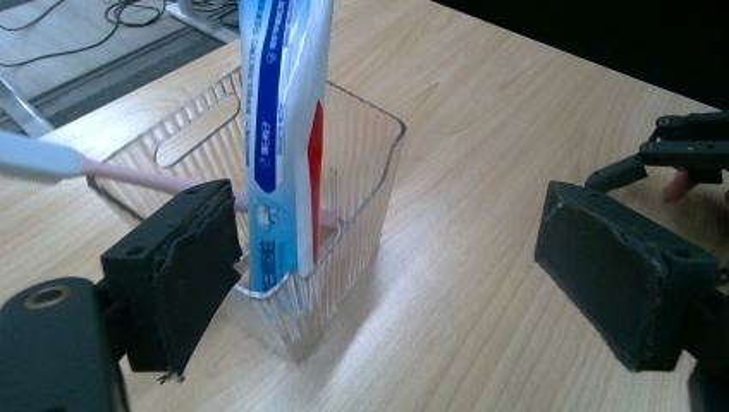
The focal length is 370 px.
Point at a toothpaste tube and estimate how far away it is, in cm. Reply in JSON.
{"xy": [284, 24], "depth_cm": 16.5}
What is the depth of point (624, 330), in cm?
7.1
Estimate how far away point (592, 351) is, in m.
0.224
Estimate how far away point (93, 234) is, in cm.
26.0
